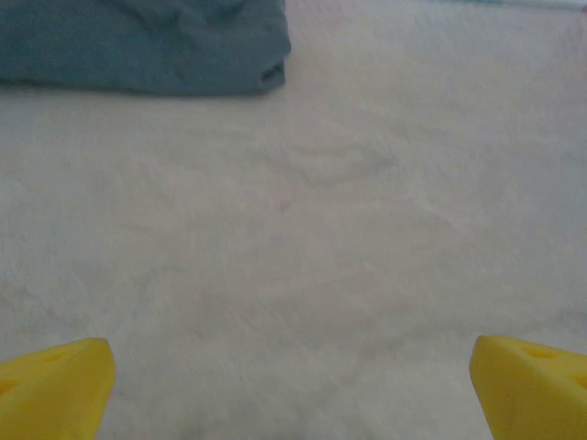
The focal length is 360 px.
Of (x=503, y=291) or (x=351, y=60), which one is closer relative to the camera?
(x=503, y=291)

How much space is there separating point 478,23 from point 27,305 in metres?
0.432

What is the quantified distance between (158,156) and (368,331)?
0.553 feet

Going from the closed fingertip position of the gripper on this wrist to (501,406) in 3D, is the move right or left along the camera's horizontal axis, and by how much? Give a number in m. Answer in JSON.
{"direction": "right", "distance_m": 0.049}

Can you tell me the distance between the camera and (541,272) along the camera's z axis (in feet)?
0.651

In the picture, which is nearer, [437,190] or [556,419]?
[556,419]

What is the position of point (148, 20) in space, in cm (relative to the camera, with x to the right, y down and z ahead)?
(-9.5, -13.6, 24.1)

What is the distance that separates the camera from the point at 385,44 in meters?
0.322

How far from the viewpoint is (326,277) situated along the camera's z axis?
0.192 meters

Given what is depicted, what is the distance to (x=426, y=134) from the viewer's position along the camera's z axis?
10.15 inches

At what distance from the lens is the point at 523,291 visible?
192 millimetres

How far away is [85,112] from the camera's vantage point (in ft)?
0.843

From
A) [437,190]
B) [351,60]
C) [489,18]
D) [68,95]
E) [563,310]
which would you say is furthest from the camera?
[489,18]

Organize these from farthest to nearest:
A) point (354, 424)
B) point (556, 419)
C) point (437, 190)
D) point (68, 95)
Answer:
point (68, 95)
point (437, 190)
point (354, 424)
point (556, 419)

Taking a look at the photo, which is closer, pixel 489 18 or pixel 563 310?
pixel 563 310

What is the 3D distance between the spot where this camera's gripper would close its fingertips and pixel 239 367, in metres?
0.083

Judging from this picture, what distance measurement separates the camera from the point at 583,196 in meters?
0.231

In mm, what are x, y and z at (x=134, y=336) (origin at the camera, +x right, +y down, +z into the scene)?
(-73, 55, 171)

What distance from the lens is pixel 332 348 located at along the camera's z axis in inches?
6.75

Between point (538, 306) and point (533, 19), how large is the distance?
32.4 centimetres

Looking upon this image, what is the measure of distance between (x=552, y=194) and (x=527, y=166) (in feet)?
0.084

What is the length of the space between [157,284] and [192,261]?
21mm

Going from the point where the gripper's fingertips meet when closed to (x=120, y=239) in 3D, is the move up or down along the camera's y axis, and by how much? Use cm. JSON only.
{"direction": "up", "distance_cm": 2.5}

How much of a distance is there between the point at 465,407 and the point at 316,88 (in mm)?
231

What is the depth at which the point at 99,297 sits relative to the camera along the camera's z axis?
181 mm

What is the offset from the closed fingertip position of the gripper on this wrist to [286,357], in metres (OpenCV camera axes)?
(-0.002, 0.029, 0.076)

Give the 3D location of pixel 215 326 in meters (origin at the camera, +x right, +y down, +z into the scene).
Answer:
(-0.035, 0.051, 0.175)
